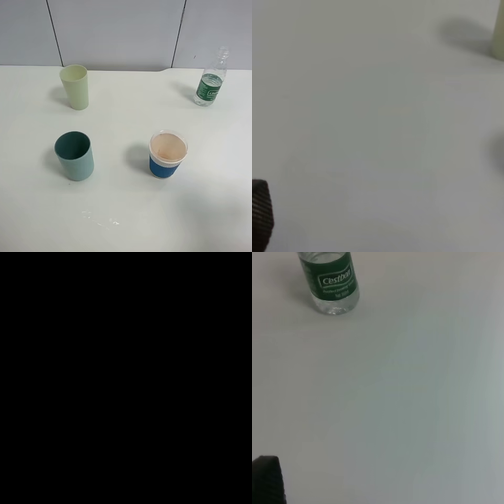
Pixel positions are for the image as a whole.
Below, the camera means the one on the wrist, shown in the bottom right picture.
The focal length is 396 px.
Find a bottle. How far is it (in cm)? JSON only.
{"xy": [330, 276], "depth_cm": 44.2}
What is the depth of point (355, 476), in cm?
35.6
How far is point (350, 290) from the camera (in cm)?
47.3
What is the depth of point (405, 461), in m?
0.369
